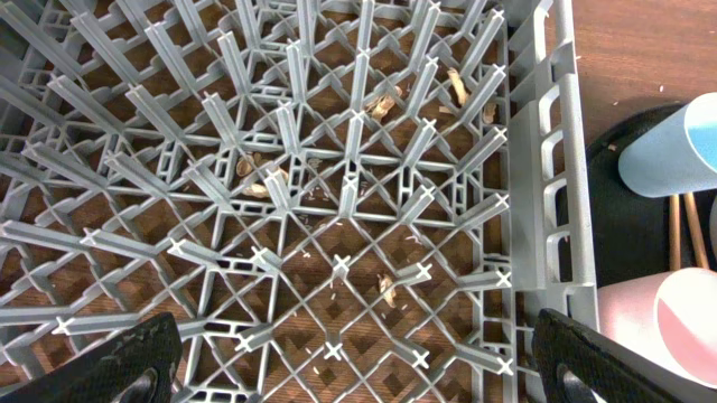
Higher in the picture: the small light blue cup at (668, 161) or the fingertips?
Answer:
The small light blue cup at (668, 161) is higher in the picture.
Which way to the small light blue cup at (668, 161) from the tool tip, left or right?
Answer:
Pretty sure it's right.
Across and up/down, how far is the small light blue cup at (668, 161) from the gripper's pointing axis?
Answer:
It's 0.261 meters to the right and 0.031 meters down in the gripper's frame.
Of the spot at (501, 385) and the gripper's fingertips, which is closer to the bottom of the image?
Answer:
The spot at (501, 385) is nearer the bottom of the image than the gripper's fingertips.
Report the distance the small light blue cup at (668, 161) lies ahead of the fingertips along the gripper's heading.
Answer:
That'd be 0.218 meters.
